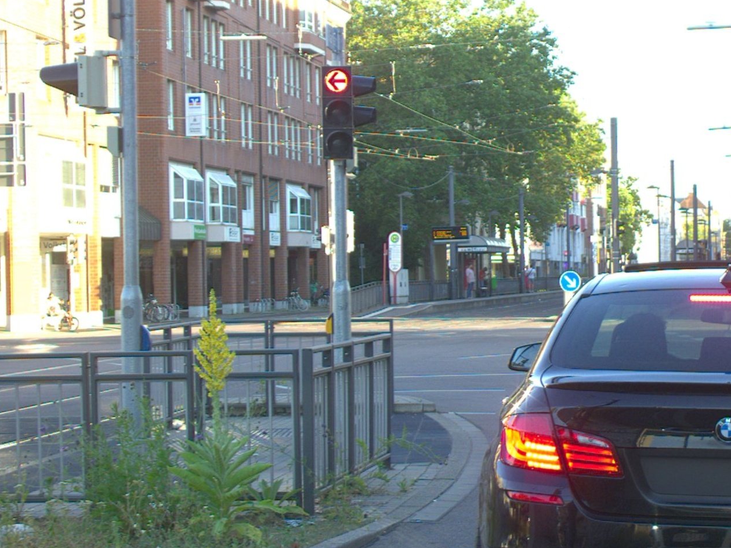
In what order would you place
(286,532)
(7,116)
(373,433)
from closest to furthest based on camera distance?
1. (286,532)
2. (373,433)
3. (7,116)

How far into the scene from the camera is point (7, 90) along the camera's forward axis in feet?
216

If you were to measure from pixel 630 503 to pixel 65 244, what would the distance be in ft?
225

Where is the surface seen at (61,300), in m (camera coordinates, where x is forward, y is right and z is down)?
(66.67, -10.15, 0.89)

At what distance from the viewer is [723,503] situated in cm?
656

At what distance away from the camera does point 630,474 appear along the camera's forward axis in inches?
260

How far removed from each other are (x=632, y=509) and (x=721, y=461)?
1.20ft

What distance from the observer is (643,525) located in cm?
654

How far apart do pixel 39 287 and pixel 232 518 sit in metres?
56.7

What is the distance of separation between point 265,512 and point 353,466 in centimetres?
129

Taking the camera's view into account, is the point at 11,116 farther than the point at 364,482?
Yes

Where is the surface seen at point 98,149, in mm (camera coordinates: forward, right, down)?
(70817, -9450, -4395)

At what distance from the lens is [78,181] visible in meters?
67.5

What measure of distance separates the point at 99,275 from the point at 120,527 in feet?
195

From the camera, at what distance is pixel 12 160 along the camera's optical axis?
62555 millimetres

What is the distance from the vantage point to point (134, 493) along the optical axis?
34.2ft

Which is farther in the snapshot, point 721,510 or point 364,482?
point 364,482

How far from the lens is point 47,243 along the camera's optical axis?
66159 millimetres

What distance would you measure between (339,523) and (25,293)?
204ft

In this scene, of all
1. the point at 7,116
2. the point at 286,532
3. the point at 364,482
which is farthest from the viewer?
the point at 7,116

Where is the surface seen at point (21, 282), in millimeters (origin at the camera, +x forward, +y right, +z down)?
(72537, -12448, 311)

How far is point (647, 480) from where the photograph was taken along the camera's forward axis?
670 cm

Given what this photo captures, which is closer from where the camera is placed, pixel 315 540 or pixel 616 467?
pixel 616 467
